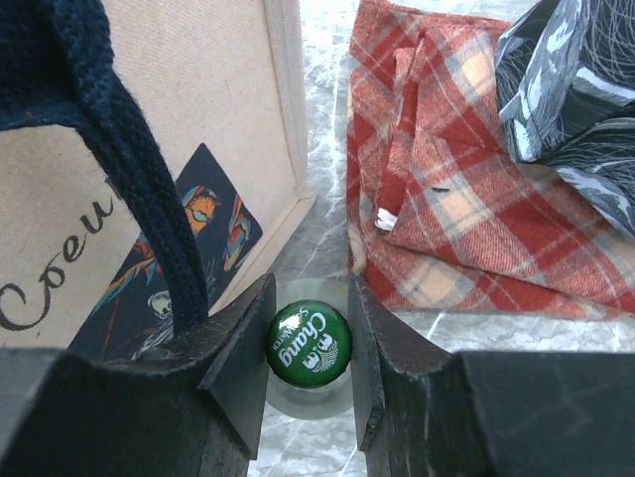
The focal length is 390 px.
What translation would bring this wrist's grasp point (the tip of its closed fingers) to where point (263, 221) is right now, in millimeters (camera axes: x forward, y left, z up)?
(107, 35, 28)

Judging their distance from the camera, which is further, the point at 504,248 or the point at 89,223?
the point at 504,248

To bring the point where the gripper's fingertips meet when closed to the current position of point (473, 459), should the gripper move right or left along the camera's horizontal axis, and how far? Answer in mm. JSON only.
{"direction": "right", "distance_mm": 19}

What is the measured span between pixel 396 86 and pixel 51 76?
0.30 metres

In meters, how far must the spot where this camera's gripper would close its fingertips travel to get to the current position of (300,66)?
0.09

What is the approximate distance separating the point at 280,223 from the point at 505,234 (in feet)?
0.54

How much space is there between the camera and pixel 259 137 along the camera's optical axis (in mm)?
188

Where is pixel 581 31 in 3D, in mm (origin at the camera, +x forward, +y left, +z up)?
(177, -118, 94)

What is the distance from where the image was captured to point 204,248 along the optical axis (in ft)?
0.63

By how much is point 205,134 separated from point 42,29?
0.306ft

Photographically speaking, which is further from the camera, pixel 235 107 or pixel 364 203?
pixel 364 203

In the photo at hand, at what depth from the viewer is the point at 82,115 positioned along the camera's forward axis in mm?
61

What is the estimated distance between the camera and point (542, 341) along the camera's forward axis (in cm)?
29.0

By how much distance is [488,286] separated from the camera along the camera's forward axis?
0.904ft

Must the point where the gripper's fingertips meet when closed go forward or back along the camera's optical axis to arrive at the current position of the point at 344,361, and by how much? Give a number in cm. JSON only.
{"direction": "back", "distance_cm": 3.0}

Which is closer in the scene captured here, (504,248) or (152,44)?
(152,44)

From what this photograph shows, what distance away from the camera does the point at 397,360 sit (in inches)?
2.82

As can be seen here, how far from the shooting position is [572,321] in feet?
0.96

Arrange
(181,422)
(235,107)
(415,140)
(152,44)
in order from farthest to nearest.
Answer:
(415,140)
(235,107)
(152,44)
(181,422)

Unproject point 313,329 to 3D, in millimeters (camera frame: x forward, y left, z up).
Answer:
(118, 4, -28)

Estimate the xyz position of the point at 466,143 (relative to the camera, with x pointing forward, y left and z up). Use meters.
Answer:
(0.302, -0.110, 0.072)

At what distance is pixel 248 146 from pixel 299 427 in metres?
0.20

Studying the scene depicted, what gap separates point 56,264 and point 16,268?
1.2cm

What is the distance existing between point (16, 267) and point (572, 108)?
22.6 cm

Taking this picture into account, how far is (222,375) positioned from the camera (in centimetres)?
7.9

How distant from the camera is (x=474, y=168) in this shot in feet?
0.98

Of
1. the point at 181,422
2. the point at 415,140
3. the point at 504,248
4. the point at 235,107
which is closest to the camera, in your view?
the point at 181,422
